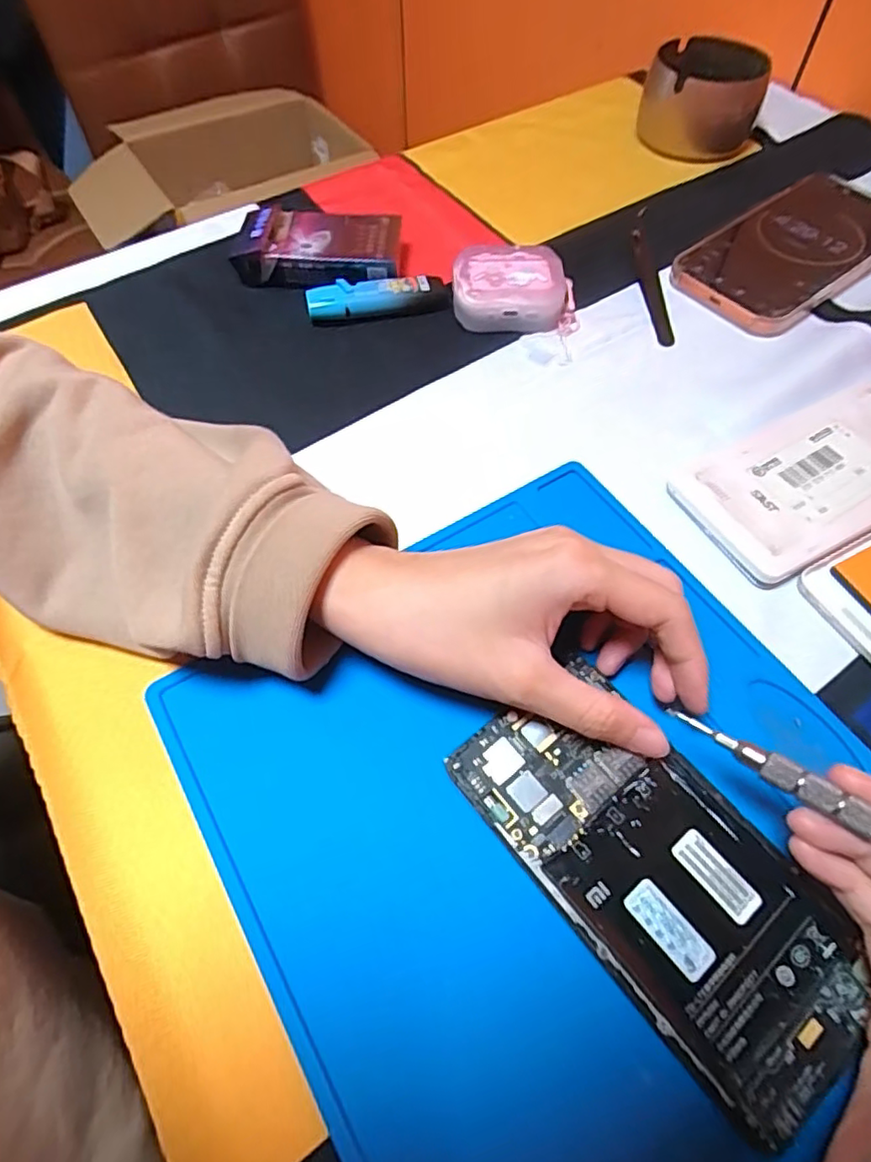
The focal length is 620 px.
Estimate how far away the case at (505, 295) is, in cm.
36.4
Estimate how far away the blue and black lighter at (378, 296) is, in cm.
37.4
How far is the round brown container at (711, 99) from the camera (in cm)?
47.0
